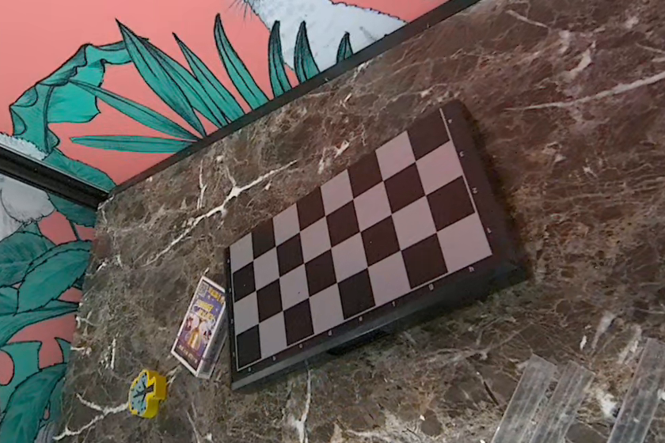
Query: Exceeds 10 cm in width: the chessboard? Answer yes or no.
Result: Yes.
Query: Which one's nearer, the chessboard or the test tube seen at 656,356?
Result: The test tube.
